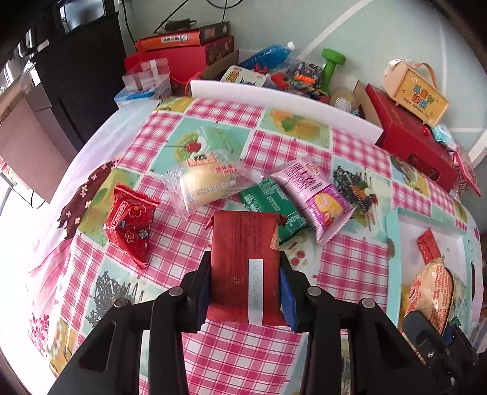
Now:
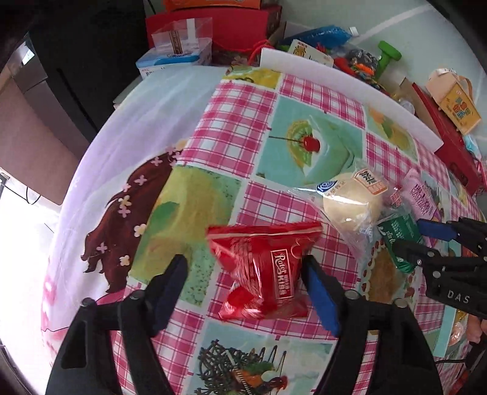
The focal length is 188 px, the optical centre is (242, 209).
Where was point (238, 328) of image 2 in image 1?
[118, 265]
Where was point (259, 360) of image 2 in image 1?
[126, 293]
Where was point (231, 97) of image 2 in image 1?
[151, 124]
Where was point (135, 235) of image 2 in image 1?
[85, 206]
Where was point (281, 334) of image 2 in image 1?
[141, 275]
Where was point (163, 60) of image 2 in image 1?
[130, 96]
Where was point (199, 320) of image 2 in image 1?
[101, 256]
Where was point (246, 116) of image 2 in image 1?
[155, 135]
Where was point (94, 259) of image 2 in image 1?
[63, 220]
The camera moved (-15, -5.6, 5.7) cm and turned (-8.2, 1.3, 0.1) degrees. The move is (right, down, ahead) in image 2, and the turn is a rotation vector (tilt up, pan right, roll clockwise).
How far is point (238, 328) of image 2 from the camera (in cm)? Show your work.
Match in image 1: (118, 265)
Lens distortion: too large to triangulate
Estimated depth ≈ 12.9 cm
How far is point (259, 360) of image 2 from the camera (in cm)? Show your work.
Match in image 1: (126, 293)
Lens distortion: too large to triangulate
Estimated depth ≈ 12.0 cm
